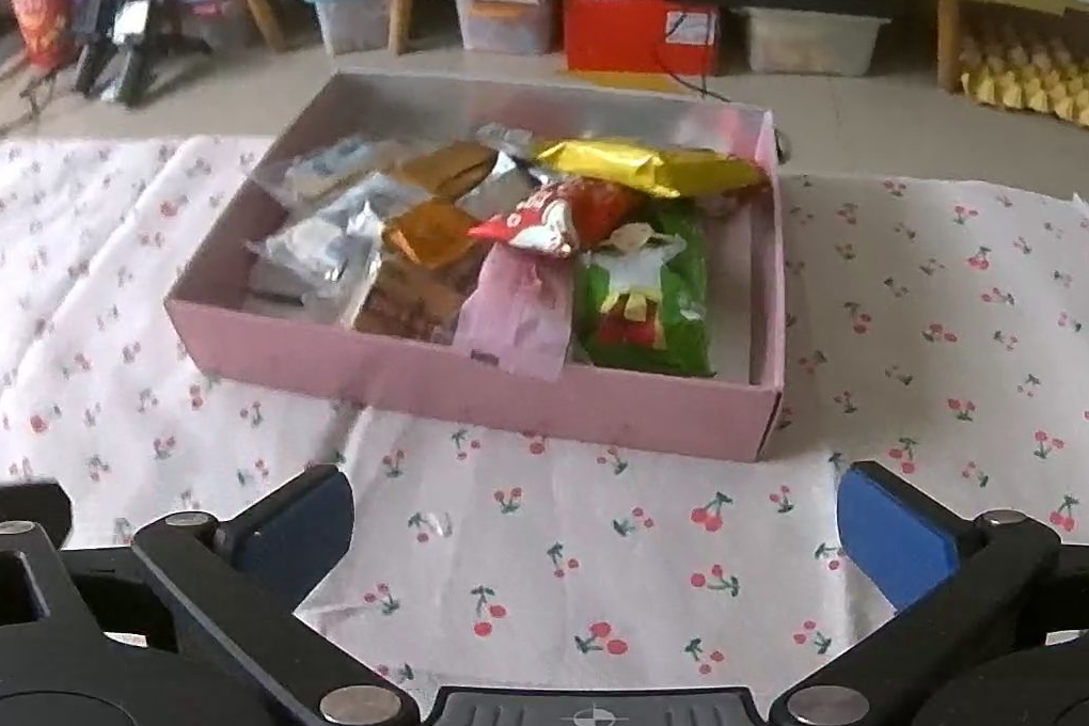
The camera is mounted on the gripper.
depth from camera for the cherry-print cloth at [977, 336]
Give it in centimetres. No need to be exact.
35
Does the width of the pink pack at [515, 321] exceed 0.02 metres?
yes
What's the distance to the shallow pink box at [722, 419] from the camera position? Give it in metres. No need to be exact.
0.29
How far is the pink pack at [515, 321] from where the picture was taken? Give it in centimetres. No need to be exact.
28
